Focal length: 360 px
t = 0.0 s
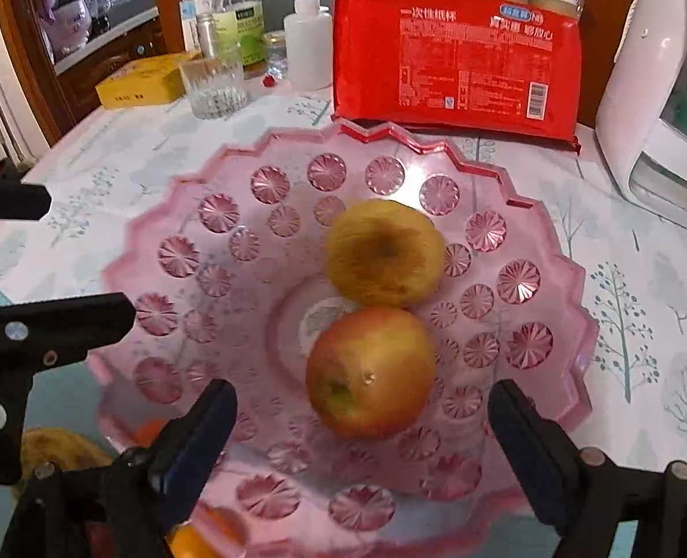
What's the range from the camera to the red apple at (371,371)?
14.9 cm
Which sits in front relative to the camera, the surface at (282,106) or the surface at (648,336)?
The surface at (648,336)
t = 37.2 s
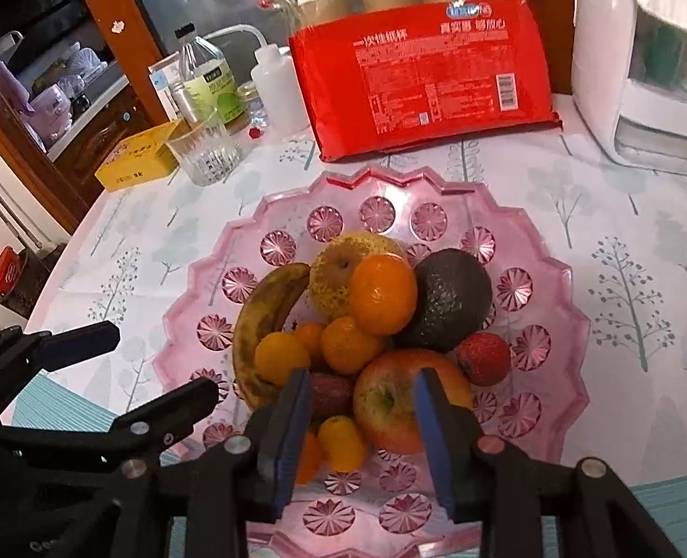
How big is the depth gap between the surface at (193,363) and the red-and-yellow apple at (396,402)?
5.5 cm
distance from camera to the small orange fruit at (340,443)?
18.9 cm
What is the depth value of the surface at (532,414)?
16.4 cm
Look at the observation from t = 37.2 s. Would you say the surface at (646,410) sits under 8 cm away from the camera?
No
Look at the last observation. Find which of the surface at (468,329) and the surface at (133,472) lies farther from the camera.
The surface at (468,329)
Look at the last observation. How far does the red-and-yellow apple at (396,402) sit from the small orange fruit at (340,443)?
4.3 cm
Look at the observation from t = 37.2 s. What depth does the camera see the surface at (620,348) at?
20.9 cm
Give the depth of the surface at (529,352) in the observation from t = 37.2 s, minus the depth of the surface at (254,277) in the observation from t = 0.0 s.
-5.2 cm
